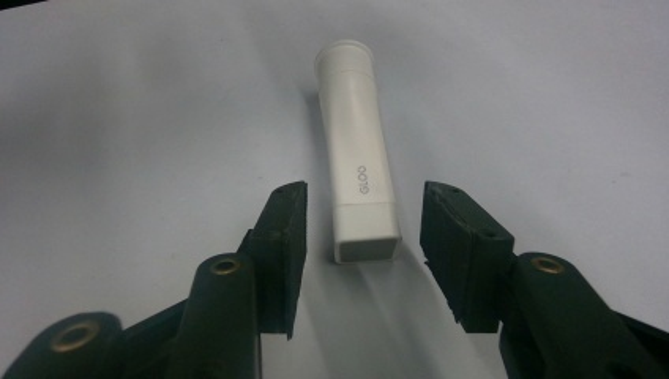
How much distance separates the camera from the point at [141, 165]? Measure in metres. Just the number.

0.145

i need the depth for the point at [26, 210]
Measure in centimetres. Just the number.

13.5

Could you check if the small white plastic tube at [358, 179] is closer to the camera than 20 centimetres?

Yes.

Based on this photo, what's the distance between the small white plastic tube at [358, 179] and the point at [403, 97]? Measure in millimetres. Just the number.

68

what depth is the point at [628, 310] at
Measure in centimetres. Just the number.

10.2

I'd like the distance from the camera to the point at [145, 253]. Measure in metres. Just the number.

0.122

